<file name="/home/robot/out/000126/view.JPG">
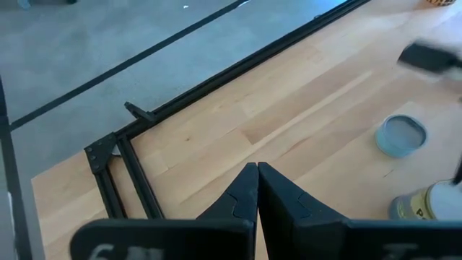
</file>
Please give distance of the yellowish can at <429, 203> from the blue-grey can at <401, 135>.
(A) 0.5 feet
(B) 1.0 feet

(A)

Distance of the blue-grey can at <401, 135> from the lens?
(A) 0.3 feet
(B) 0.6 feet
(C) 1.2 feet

(C)

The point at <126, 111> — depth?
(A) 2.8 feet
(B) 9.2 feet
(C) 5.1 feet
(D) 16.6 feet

(C)

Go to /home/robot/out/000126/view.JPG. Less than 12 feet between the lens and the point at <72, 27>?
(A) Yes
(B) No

(A)

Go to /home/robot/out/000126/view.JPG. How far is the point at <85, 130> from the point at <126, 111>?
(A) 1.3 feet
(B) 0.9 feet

(B)

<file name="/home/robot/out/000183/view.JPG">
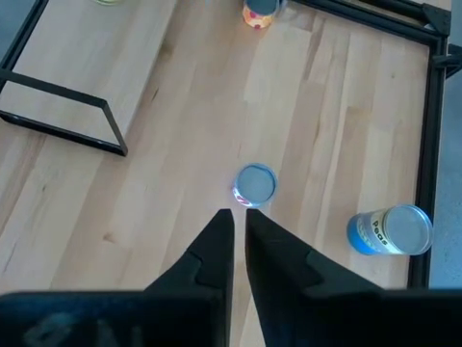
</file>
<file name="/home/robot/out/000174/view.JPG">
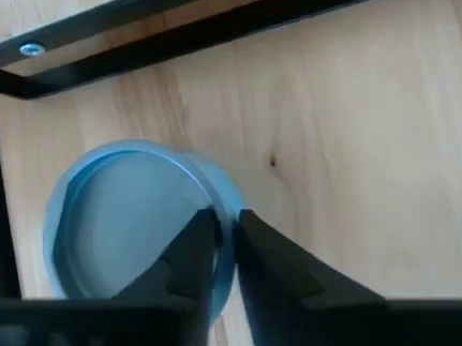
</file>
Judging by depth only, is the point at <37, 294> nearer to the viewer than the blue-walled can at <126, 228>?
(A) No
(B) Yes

(A)

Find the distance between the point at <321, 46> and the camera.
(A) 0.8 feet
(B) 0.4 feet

(B)

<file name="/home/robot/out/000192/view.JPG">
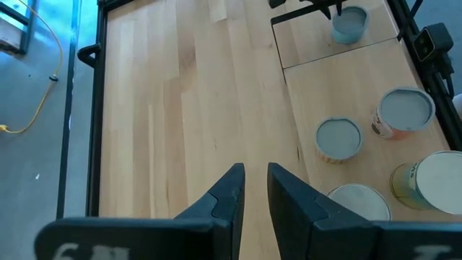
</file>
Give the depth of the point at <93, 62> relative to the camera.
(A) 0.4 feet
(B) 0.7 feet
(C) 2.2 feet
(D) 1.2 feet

(C)

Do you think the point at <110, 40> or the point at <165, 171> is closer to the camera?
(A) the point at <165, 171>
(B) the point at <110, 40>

(A)

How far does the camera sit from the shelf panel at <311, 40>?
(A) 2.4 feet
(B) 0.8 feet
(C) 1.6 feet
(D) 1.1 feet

(C)

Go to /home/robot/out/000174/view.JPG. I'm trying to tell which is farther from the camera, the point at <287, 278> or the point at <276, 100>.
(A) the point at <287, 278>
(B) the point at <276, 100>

(B)

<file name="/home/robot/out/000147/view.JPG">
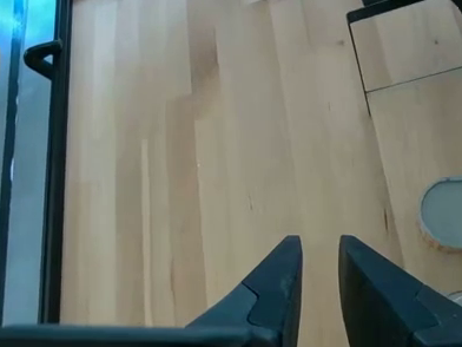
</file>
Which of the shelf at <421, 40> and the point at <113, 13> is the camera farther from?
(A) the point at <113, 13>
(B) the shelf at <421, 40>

(A)

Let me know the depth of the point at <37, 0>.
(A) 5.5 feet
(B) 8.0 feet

(B)

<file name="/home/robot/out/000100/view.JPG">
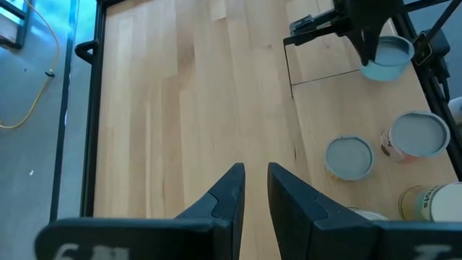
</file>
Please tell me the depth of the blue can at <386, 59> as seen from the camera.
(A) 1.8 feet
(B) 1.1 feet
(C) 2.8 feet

(B)

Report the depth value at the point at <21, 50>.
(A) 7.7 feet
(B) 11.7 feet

(A)

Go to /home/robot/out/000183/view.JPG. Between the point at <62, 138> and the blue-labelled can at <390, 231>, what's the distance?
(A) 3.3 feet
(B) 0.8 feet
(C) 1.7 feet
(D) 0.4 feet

(C)

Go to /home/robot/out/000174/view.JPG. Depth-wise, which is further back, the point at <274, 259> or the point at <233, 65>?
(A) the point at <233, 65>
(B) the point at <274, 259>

(A)

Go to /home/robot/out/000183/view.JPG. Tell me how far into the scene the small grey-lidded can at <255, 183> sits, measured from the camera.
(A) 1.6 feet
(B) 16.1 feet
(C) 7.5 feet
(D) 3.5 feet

(A)

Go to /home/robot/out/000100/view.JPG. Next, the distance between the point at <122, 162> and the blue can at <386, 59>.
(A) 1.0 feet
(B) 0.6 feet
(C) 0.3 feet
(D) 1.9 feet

(D)

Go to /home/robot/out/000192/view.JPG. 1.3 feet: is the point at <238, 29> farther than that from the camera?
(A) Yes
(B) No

(A)

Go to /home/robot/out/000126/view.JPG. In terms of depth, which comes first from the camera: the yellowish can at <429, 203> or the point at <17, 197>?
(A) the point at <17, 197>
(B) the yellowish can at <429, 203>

(B)

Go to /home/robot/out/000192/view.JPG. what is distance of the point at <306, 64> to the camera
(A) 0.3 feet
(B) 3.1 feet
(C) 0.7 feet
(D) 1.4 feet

(D)

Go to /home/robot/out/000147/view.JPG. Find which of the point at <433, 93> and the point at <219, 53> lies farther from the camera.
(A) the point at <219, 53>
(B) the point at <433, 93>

(A)

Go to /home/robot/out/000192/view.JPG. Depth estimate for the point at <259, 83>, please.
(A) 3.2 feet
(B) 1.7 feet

(B)

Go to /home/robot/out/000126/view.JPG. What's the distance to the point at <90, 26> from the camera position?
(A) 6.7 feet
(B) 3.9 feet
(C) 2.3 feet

(A)

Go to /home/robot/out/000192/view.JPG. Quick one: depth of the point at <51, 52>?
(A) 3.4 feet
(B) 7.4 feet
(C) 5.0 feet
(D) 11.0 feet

(B)

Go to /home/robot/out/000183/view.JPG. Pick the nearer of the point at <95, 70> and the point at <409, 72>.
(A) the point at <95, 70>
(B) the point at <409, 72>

(A)

